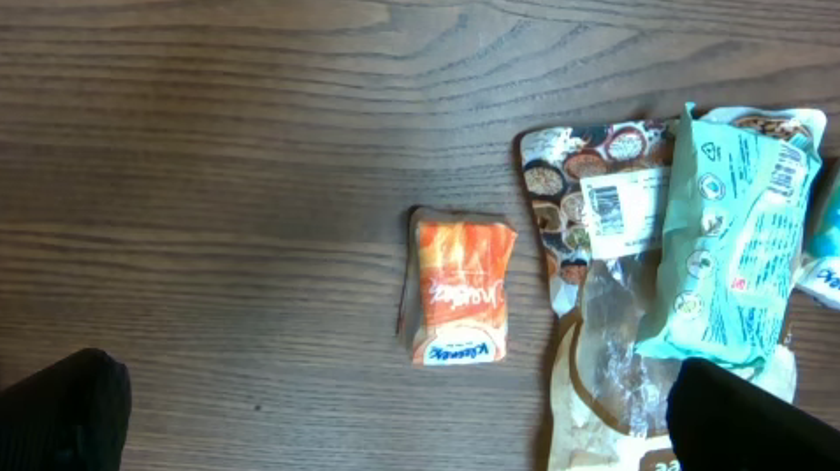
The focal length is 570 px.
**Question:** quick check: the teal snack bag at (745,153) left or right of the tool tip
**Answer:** right

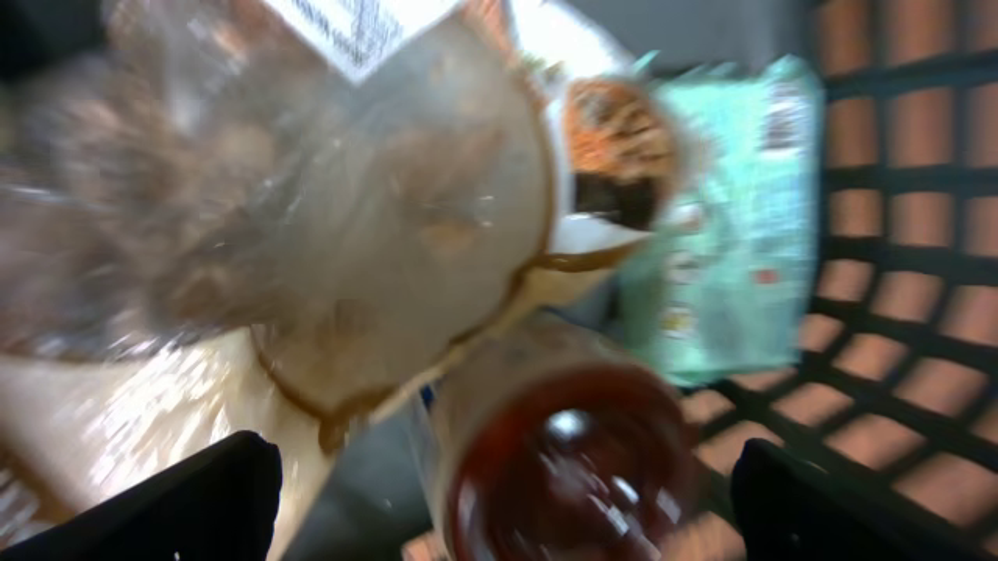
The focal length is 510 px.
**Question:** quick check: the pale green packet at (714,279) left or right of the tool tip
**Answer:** right

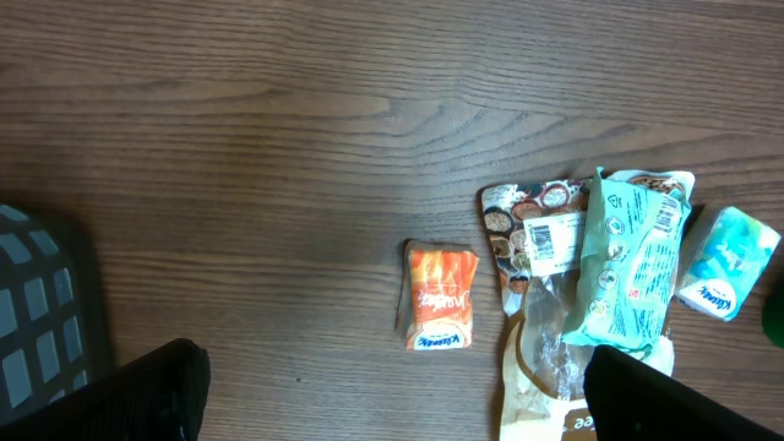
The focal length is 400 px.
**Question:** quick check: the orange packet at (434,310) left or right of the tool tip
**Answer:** right

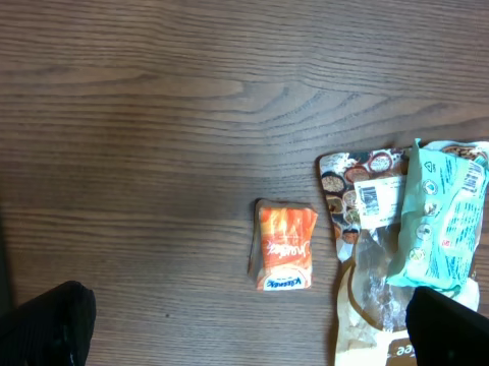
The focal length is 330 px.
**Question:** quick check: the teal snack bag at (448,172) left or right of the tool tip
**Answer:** right

